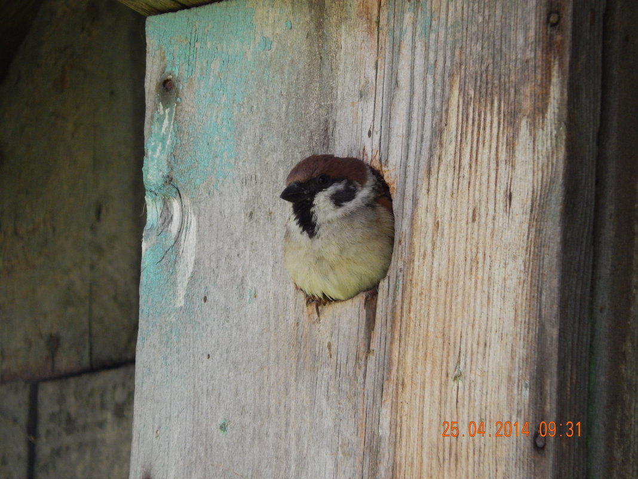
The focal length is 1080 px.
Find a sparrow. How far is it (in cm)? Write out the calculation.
Location: (337, 227)
Endpoints: (336, 157), (339, 300)
Size in the image = sqrt((339 - 336)^2 + (300 - 157)^2) = 143 px
True size: about 6.5 cm
Distance from the camera = focal length * true size / size in the image = 1080 * 6.5 / 143 = 49.1 cm
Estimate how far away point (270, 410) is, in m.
0.50
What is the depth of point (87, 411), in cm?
66.0
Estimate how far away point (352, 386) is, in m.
0.47
